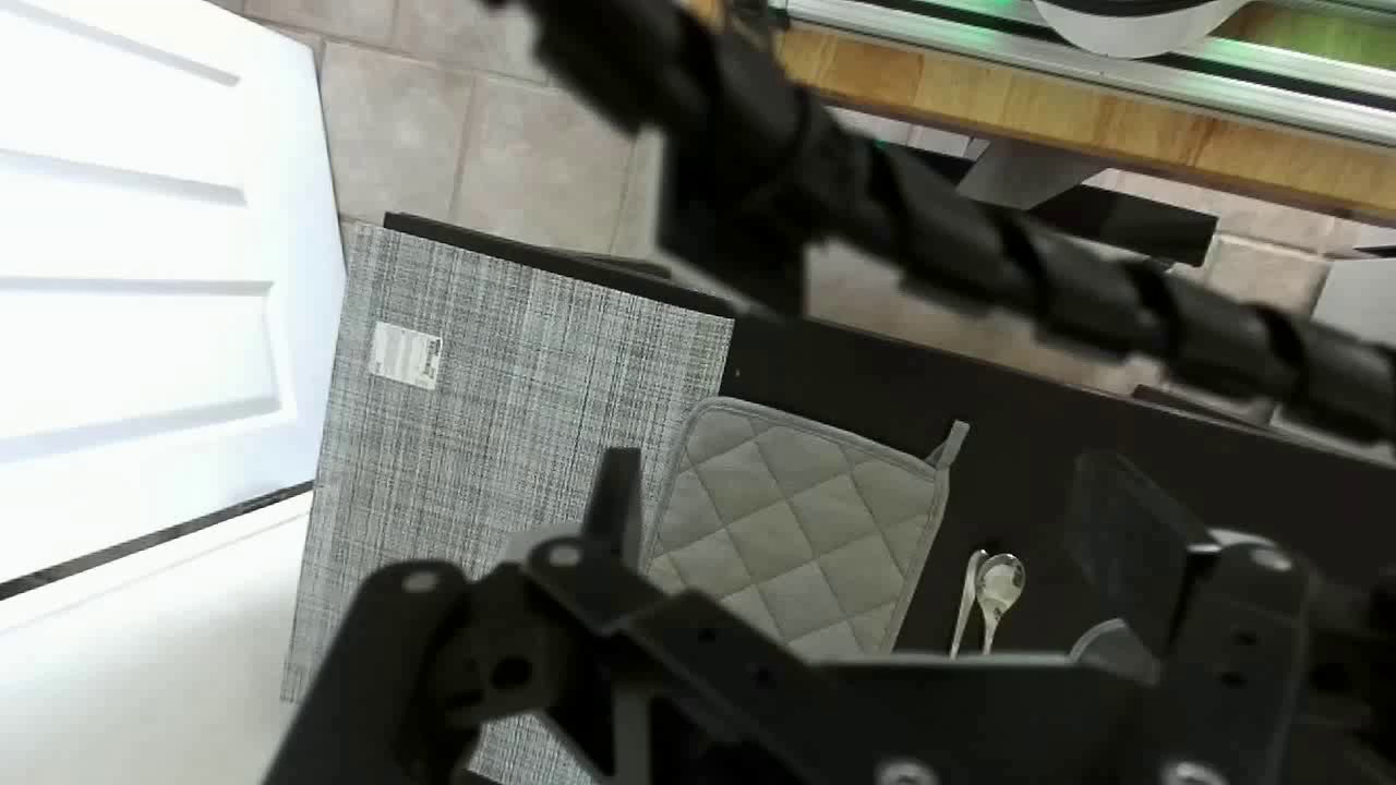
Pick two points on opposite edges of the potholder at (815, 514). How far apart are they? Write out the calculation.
True span ≈ 20.7 cm
Endpoints: (671, 462), (927, 555)
Apparent span = √((927 − 671)² + (555 − 462)²) = 272 px
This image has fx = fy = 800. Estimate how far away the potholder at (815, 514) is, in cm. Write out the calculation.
Distance = focal length × true span / apparent span = 800 × 20.7 / 272 = 60.9 cm
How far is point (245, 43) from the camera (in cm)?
147.3
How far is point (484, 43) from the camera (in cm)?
157.8
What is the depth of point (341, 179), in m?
1.694
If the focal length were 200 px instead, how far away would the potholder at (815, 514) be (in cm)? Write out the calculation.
Distance = focal length × true span / apparent span = 200 × 20.7 / 272 = 15.2 cm
